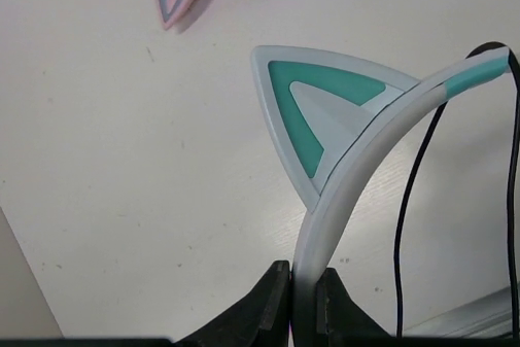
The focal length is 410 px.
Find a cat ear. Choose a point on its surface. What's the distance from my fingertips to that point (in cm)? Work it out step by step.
Where the fingertips would meet: pixel (304, 272), depth ≈ 14.9 cm
Cat ear: pixel (319, 97), depth ≈ 12.3 cm
Forward = object depth - fingertip depth = 12.3 - 14.9 = -2.6 cm
Right of the fingertips ≈ 0.6 cm
Down from the fingertips ≈ -5.6 cm
Straight-line distance = sqrt(forward^2 + right^2 + down^2) = sqrt((-2.6)^2 + 0.6^2 + (-5.6)^2) = 6.2 cm
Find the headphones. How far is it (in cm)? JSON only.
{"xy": [338, 110], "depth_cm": 12.3}
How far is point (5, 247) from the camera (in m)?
0.510
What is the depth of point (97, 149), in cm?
46.5
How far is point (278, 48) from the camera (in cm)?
12.1
